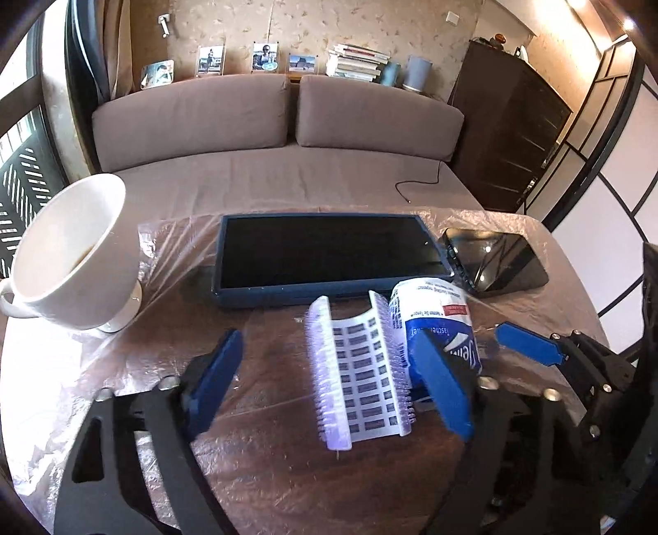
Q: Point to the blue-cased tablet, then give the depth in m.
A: [329, 255], 0.151m
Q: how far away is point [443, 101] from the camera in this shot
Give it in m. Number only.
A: 1.225
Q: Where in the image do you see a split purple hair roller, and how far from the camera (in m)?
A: [358, 374], 0.112m
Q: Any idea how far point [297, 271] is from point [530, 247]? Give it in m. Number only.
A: 0.269
